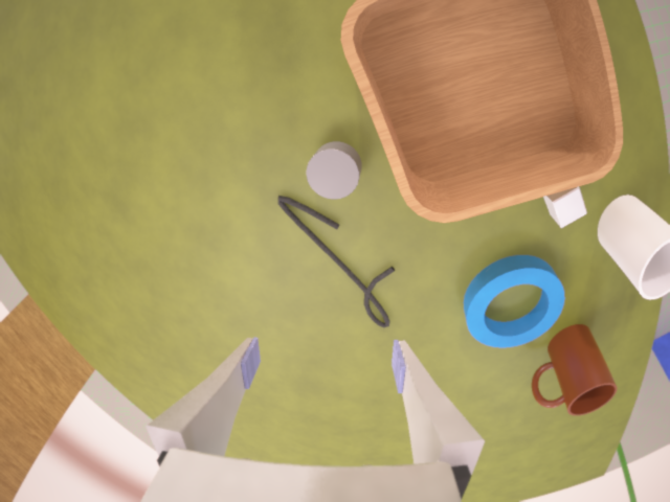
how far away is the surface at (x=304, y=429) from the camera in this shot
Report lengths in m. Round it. roughly 0.56 m
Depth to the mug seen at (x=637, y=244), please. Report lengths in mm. roughly 207 mm
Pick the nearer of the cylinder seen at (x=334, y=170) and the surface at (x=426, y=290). the cylinder seen at (x=334, y=170)
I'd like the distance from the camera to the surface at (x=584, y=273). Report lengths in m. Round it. roughly 0.30 m
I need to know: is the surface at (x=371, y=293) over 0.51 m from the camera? no
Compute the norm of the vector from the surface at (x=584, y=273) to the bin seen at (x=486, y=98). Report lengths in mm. roughly 230 mm
